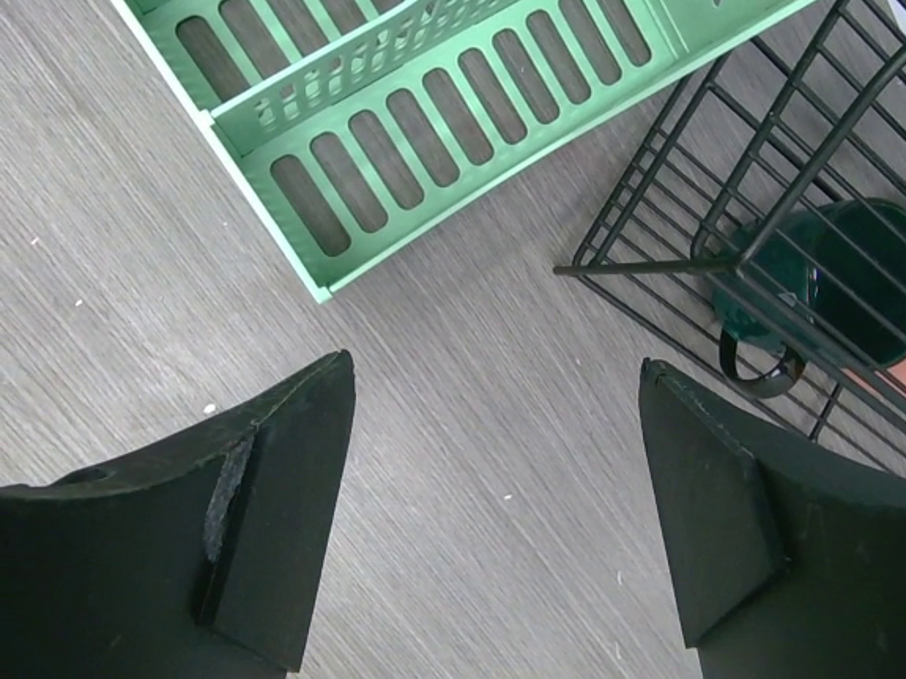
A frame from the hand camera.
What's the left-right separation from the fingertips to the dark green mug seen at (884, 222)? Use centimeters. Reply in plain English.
The side offset from the fingertips to the dark green mug seen at (884, 222) works out to 18.7 cm right.
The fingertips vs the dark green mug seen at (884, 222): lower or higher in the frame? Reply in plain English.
The fingertips are lower in the frame.
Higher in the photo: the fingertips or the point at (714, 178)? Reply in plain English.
In the photo, the point at (714, 178) appears higher than the fingertips.
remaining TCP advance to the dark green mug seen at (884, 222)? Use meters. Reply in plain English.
In the pointing direction, the distance still to close between the jaws and the dark green mug seen at (884, 222) is 0.140 m.
